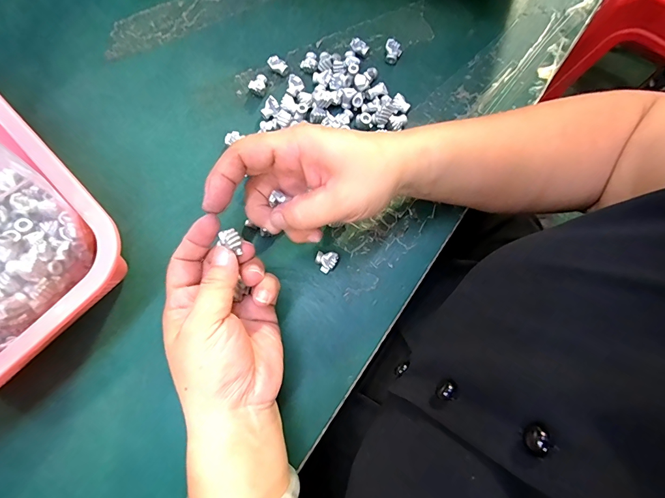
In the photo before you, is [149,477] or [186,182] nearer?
[149,477]

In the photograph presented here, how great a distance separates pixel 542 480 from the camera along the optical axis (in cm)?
13.5

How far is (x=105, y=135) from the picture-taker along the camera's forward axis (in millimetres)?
331

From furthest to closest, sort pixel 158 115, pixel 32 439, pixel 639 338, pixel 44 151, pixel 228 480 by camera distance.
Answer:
1. pixel 158 115
2. pixel 32 439
3. pixel 44 151
4. pixel 228 480
5. pixel 639 338

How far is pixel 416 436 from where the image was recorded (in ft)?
0.59

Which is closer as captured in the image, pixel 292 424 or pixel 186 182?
pixel 292 424

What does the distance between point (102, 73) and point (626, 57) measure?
1447 mm

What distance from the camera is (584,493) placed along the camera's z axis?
0.13 meters

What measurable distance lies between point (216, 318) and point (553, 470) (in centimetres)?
17.0

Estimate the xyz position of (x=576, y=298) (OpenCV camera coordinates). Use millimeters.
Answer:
(117, 24, 178)

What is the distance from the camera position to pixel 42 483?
0.27 metres

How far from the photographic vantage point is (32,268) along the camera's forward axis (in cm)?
23.0

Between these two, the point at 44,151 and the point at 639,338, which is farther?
the point at 44,151

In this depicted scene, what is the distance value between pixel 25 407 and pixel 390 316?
28.7 cm

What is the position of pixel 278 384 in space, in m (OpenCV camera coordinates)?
(-0.034, 0.084, 0.229)

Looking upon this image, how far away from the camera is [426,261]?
1.004 ft

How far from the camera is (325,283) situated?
11.86 inches

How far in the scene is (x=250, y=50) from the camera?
1.143ft

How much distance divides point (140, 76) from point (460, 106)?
0.971 ft

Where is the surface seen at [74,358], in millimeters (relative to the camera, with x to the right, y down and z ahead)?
(-199, 85, 285)

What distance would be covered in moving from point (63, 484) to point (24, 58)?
1.208ft

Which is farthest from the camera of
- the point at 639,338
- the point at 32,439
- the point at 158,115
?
the point at 158,115

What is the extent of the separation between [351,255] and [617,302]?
181 millimetres
